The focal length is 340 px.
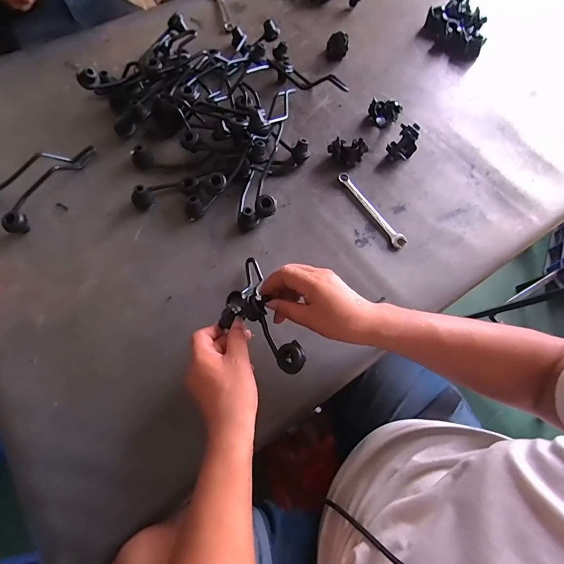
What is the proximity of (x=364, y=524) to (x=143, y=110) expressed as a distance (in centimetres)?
67.5

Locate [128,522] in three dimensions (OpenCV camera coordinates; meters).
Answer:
(-0.189, 0.296, 0.416)

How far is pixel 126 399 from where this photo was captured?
0.47m

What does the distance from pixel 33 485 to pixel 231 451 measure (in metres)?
0.25

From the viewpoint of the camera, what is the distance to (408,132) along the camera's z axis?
594 millimetres

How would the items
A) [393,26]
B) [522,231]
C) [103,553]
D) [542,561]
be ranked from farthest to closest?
[393,26] > [522,231] > [103,553] > [542,561]

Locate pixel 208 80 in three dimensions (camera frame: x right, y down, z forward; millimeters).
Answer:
(-148, -404, 681)

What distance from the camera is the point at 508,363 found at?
371mm

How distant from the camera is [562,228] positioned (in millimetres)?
1347

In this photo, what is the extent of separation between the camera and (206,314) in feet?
1.63

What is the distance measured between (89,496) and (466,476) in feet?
1.39

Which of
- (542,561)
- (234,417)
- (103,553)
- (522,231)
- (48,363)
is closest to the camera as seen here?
(542,561)

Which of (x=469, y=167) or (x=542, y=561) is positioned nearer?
(x=542, y=561)

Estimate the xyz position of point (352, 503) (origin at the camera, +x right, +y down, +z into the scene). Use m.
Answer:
(0.078, 0.244, 0.373)

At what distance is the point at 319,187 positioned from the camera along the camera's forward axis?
1.937ft

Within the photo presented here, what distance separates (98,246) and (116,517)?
37.4 cm

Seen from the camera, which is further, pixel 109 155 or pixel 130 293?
pixel 109 155

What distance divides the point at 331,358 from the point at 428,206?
318 millimetres

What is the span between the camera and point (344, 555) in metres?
0.33

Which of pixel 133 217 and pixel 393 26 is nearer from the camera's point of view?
pixel 133 217

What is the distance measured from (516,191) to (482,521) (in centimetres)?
55.1

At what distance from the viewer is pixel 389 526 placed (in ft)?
1.05

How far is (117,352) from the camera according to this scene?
1.573 feet
